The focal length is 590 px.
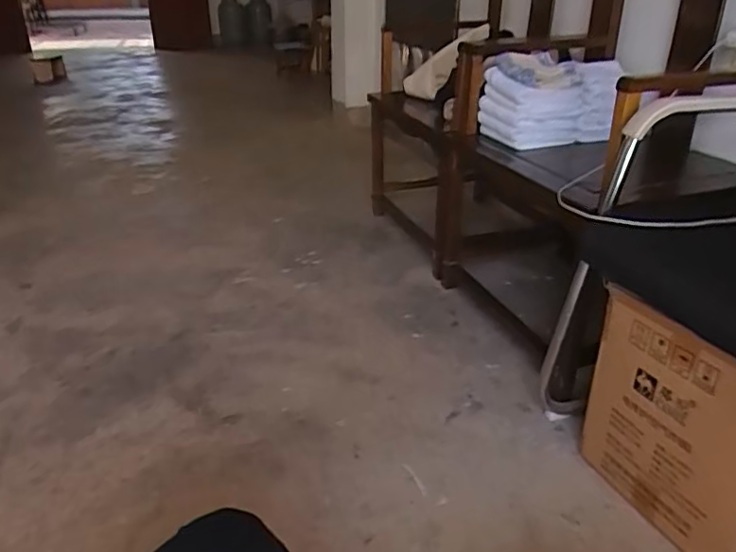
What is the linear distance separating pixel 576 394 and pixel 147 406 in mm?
902

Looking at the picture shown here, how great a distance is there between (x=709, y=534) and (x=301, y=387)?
2.549 feet

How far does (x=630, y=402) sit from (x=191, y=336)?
3.321ft

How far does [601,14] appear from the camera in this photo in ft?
5.27

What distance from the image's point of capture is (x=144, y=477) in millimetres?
1058

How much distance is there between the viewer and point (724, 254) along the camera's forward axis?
1008mm

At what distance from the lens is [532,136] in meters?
1.45

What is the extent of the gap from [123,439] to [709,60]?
1436mm

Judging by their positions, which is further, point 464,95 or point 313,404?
point 464,95

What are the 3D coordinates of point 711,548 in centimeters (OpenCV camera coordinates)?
(50.0, 39.7, 85.9)

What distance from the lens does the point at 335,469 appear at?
1089 mm

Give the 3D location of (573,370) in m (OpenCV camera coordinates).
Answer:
(0.428, 0.196, 1.227)

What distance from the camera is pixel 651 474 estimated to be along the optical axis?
37.73 inches

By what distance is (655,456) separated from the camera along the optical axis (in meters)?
0.94

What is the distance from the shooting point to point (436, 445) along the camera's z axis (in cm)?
116.5

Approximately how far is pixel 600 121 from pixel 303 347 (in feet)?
3.02

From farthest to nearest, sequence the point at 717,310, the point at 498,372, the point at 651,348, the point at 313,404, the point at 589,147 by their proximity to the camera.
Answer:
the point at 589,147, the point at 498,372, the point at 313,404, the point at 717,310, the point at 651,348

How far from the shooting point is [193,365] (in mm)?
1347

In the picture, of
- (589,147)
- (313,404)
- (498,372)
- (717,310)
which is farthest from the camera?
(589,147)

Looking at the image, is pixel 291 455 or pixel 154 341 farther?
pixel 154 341

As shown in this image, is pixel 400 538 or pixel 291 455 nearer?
pixel 400 538

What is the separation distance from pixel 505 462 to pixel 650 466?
264 millimetres

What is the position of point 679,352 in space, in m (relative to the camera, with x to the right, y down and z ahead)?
(0.453, 0.111, 0.858)
